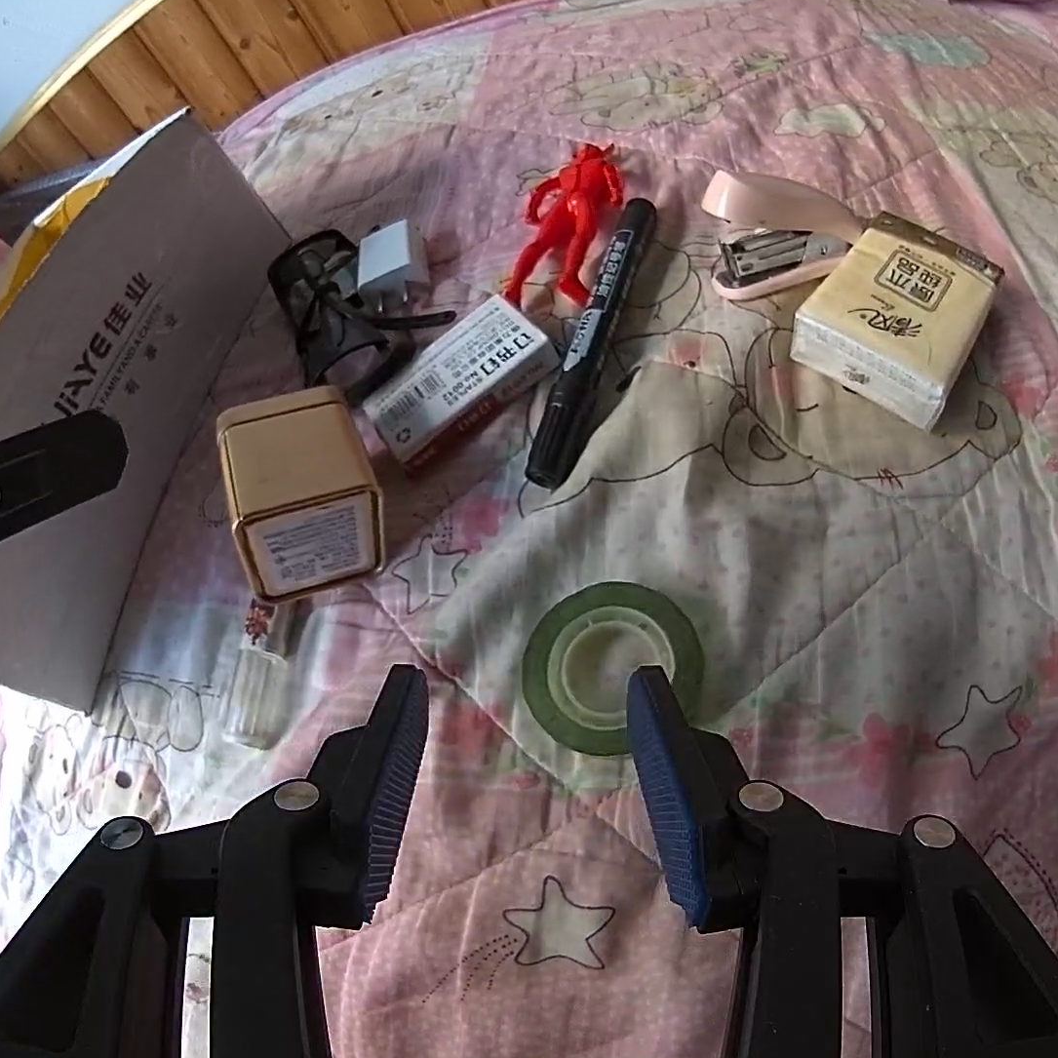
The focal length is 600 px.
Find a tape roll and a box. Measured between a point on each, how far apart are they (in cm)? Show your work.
Tape roll: pixel (607, 630), depth ≈ 16.7 cm
Box: pixel (894, 322), depth ≈ 15.1 cm
Offset in the image plane ≈ 12.9 cm
Depth offset = 16.7 - 15.1 = 1.6 cm
Straight-line distance = √(offset in the image plane² + depth offset²) = √(12.9² + 1.6²) = 13.0 cm
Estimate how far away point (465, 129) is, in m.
0.337
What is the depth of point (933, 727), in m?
0.123
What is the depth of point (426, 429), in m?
0.206
